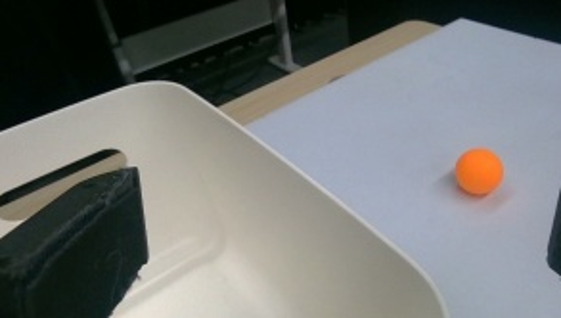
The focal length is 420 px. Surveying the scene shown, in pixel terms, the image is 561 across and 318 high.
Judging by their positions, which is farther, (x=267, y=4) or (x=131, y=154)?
(x=267, y=4)

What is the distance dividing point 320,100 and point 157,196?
0.908 feet

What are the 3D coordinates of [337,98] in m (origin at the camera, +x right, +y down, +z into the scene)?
(0.075, -0.078, 0.536)

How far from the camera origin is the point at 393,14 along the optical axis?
1407 millimetres

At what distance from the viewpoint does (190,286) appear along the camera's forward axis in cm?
33.1

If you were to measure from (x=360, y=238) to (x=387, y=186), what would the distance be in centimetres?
24.0

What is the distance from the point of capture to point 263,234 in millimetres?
274

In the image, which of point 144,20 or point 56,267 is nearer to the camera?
point 56,267

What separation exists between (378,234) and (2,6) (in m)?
1.487

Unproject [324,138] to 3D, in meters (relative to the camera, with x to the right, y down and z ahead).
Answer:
(0.051, -0.023, 0.474)

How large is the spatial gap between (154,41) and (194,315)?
1.782m

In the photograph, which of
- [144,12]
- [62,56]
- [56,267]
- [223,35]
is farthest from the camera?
[223,35]

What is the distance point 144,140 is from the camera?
12.04 inches

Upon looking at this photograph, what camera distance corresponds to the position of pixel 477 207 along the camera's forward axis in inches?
14.02

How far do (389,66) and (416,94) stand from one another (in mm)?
88

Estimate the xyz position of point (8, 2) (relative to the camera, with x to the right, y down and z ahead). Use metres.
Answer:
(-0.802, -0.463, 1.279)

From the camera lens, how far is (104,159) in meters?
0.557

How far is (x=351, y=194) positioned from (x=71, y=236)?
0.345 meters

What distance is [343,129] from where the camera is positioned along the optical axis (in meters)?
0.481

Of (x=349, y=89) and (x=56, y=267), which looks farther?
(x=349, y=89)

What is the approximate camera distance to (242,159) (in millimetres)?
242

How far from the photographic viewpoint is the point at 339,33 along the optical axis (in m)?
2.447

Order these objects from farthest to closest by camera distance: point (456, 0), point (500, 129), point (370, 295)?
point (456, 0) → point (500, 129) → point (370, 295)
